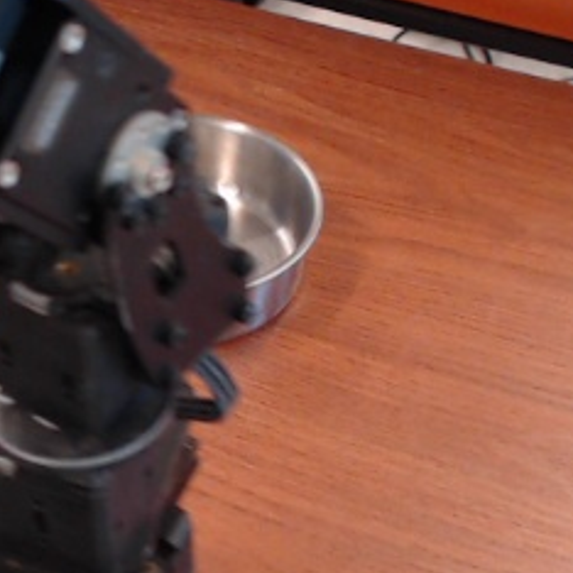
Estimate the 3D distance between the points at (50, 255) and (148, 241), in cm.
3.0
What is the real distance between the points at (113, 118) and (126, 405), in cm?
7.4
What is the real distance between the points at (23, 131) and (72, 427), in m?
0.088
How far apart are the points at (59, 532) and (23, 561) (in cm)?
1.8
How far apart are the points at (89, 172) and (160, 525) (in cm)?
13.7
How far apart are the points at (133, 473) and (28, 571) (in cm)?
3.4
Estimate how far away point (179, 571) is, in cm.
36.0
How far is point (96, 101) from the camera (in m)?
0.230
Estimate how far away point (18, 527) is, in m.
0.322
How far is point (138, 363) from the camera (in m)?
0.289
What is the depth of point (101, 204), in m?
0.243
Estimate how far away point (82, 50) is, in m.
0.221
